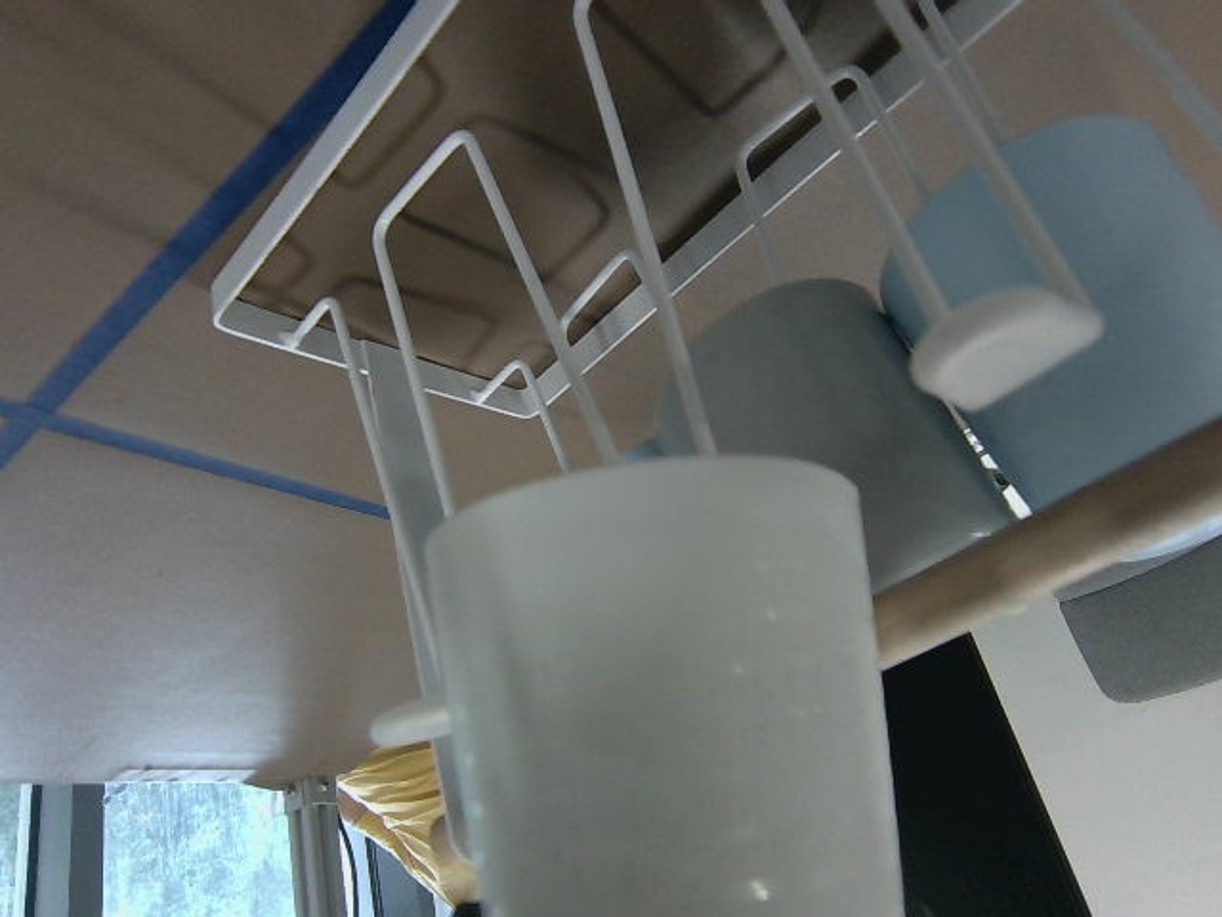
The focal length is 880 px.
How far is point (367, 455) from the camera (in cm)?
37.8
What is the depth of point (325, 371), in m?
0.324
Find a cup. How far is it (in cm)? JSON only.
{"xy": [655, 625], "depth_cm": 11.1}
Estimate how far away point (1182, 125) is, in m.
0.332
